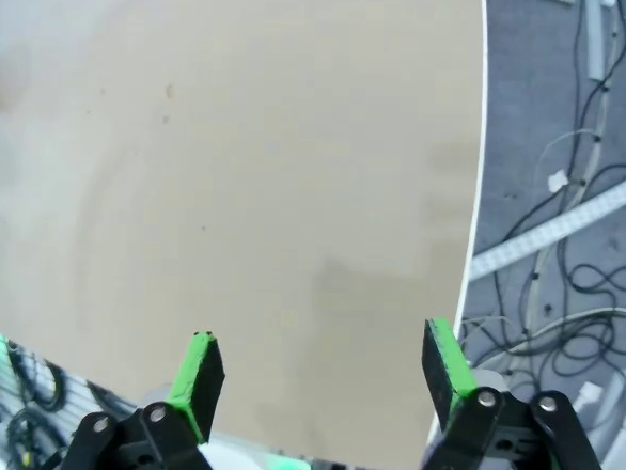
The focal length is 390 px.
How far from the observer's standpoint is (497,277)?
1055mm

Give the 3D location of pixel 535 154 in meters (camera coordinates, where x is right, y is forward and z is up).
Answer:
(0.628, 0.956, 0.233)

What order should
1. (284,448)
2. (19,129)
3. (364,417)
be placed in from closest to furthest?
(364,417) < (284,448) < (19,129)

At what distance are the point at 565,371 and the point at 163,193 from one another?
1.304 meters

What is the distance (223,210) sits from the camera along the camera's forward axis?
274 millimetres

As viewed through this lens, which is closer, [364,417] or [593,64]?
[364,417]

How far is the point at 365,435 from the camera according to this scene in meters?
0.276

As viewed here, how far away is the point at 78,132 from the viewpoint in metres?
0.302

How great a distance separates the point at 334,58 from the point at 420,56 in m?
0.055

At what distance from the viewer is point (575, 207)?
3.157ft

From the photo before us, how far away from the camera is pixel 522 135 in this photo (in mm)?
952

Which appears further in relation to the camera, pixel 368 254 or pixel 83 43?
pixel 83 43

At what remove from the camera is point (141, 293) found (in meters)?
0.308

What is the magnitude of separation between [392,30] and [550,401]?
22.5 centimetres

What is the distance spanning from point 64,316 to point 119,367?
86 mm

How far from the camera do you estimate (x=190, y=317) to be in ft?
0.978

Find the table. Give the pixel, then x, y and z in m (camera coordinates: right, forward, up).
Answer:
[241,145], at (-0.049, 0.263, 0.062)

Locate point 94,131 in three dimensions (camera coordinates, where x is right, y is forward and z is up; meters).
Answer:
(-0.192, 0.297, 0.092)
